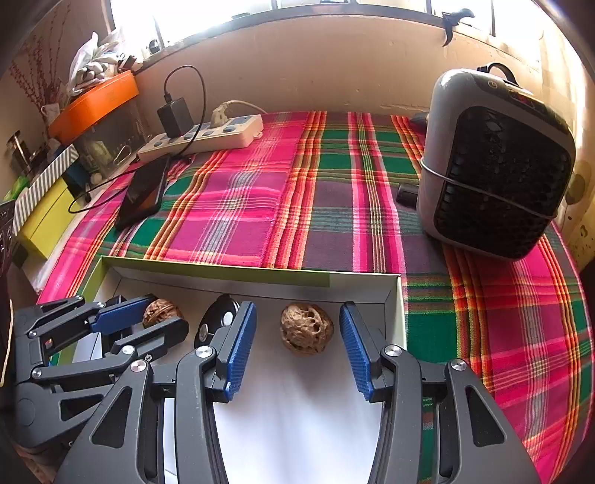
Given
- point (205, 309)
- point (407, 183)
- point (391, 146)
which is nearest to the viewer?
point (205, 309)

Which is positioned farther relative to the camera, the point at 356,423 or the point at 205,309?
the point at 205,309

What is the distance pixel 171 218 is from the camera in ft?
0.741

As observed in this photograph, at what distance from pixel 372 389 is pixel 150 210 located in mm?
281

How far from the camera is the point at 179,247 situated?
19.7 centimetres

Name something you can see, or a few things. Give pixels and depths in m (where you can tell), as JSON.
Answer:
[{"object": "grey heater", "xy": [495, 164]}, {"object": "shallow white box", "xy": [394, 294], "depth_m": 0.112}]

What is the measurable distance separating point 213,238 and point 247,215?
0.126 ft

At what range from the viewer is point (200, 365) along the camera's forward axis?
69mm

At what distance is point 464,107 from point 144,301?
9.55 inches

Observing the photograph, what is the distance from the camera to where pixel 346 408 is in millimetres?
103

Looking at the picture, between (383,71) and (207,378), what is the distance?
18.52 inches

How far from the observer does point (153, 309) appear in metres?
0.131

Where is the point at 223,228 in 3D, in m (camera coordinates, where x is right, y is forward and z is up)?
(-0.066, 0.203, 0.020)

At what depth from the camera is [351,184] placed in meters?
0.218

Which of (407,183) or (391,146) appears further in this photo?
(391,146)

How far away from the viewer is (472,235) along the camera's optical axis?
130 millimetres

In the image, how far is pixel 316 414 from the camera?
0.103 metres

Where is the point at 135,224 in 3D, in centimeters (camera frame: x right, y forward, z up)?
(-19.8, 23.3, 3.2)
